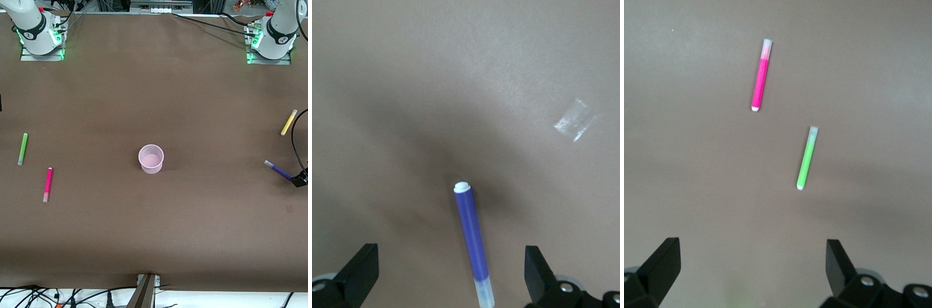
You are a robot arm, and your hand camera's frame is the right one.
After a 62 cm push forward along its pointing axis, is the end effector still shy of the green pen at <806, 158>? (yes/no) No.
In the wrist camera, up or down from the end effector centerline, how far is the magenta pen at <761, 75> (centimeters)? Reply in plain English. 17.5 cm up.
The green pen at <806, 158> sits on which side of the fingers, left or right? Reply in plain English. Right, judging by the image.
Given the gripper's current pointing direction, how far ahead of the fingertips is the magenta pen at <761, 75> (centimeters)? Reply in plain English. It's 33.5 cm.
